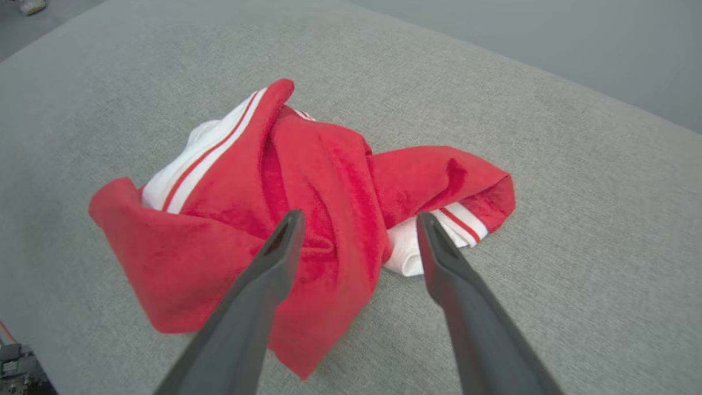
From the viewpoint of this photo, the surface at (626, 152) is 23.2 centimeters away.
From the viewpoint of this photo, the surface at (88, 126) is 27.3 centimeters away.
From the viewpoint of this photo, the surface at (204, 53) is 31.2 centimeters away.
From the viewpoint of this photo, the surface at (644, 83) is 38.2 centimeters away.
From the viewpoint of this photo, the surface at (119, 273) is 20.4 centimeters away.
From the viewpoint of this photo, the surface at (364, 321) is 17.4 centimeters away.
